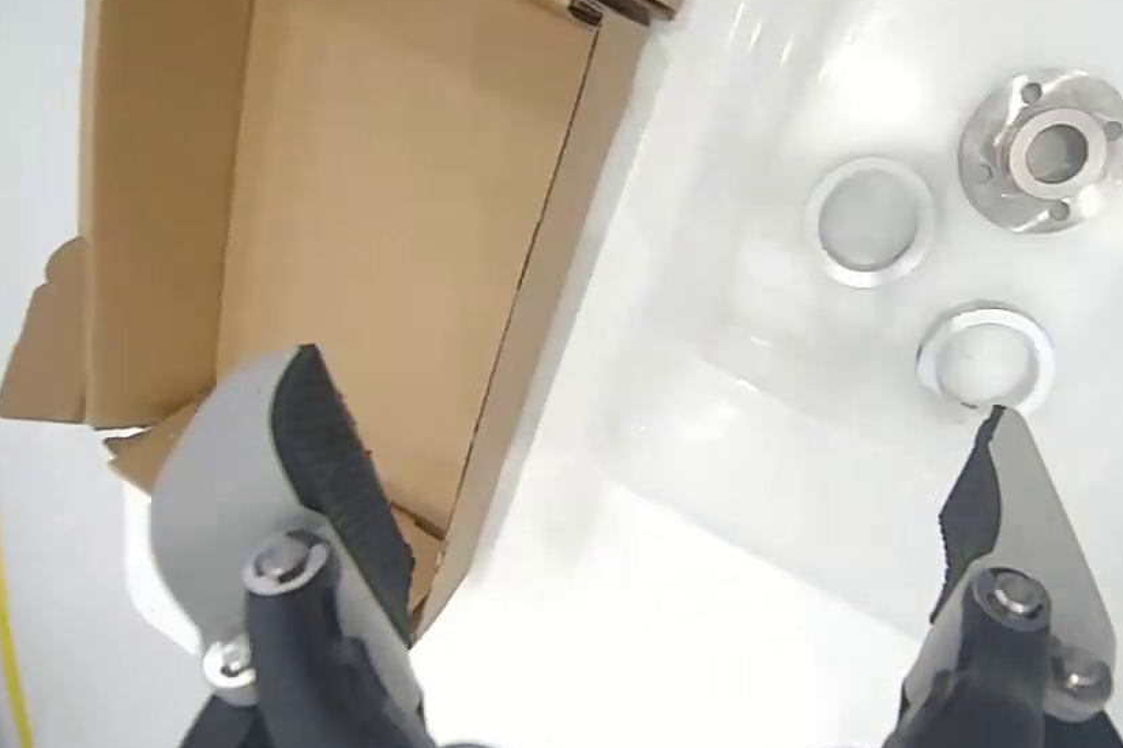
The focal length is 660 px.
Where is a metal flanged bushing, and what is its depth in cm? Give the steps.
Location: (1047, 149)
Opposite edges: (1047, 68), (1047, 232)
Size in pixels = 232 − 68 = 164 px
Real size ≈ 5.7 cm
Distance = focal length × real size / size in pixels = 660 × 5.7 / 164 = 22.9 cm
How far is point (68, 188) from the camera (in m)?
1.353
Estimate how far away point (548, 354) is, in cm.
32.0
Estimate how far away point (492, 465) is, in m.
0.326
